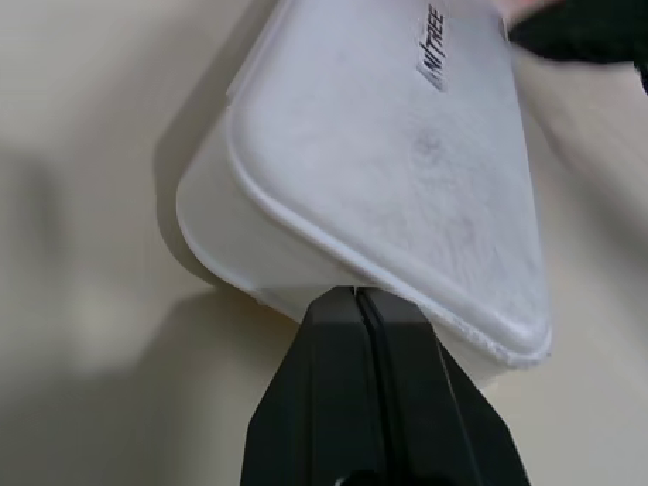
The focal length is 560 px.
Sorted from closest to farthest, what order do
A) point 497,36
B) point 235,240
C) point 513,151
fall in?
point 235,240, point 513,151, point 497,36

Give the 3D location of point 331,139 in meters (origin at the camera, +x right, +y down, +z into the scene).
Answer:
(0.001, -0.021, 0.113)

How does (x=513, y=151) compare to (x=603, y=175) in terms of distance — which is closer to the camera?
(x=513, y=151)

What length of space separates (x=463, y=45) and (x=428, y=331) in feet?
0.460

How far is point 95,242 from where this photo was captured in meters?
0.114

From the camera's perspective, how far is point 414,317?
0.078m

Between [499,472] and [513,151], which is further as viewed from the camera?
[513,151]

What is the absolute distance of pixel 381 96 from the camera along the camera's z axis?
13.4cm

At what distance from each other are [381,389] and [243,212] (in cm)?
4.5

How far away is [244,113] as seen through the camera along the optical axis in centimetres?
10.5

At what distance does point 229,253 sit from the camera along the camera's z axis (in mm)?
106

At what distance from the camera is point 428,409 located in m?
0.062

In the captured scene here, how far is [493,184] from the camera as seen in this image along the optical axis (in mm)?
140

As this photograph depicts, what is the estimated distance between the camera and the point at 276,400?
6.6 cm

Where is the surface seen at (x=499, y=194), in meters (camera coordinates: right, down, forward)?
(0.043, -0.012, 0.139)

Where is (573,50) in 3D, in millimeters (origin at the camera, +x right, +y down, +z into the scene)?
(106, -82, 240)

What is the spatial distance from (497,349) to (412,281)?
0.078 feet

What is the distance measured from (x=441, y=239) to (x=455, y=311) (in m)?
0.016

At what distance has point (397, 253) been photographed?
10.3 centimetres

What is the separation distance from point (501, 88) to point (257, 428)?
158mm

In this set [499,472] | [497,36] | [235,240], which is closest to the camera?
[499,472]

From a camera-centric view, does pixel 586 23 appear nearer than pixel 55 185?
No
